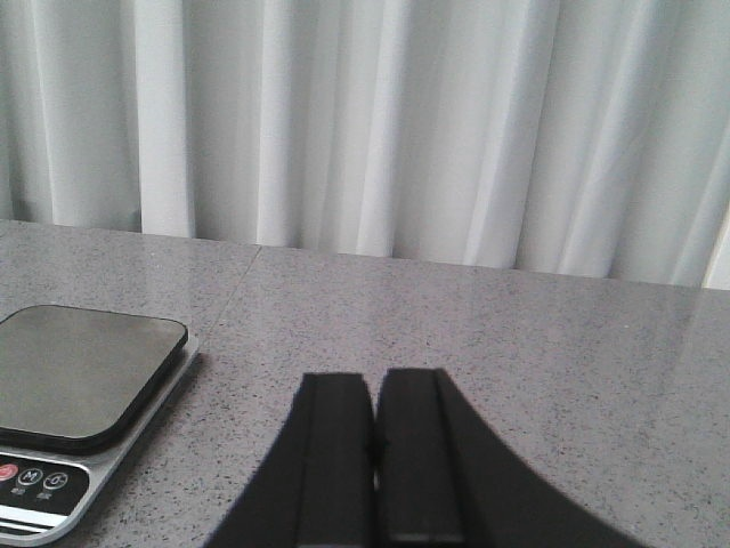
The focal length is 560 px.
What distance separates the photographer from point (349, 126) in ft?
2.25

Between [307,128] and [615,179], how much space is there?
379 millimetres

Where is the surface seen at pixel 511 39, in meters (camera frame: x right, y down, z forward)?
(0.167, -0.246, 0.630)

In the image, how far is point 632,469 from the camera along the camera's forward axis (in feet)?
1.29

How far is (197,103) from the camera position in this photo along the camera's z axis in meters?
0.68

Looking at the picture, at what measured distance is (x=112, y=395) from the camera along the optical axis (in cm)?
36.0

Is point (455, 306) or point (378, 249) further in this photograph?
point (378, 249)

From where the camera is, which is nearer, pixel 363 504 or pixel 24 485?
pixel 363 504

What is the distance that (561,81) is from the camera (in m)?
0.66

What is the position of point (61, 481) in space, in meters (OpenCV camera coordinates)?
(-0.165, 0.121, 0.310)

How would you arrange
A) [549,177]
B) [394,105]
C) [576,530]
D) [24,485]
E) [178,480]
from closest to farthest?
[576,530] < [24,485] < [178,480] < [394,105] < [549,177]

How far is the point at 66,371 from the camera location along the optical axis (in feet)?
1.24

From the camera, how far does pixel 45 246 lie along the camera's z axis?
657mm

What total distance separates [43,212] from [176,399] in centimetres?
46.6

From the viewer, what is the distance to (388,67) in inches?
25.09

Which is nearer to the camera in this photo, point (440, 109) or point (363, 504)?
point (363, 504)

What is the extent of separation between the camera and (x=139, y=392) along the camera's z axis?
36.6 cm

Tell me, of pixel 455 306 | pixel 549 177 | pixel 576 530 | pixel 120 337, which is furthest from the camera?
pixel 549 177

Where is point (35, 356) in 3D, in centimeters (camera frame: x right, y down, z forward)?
(-22.4, 6.6, 39.1)

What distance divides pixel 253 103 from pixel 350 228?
196mm

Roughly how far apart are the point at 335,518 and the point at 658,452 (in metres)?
0.42

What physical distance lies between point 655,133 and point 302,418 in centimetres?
71.0

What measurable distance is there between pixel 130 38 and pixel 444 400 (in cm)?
70.6
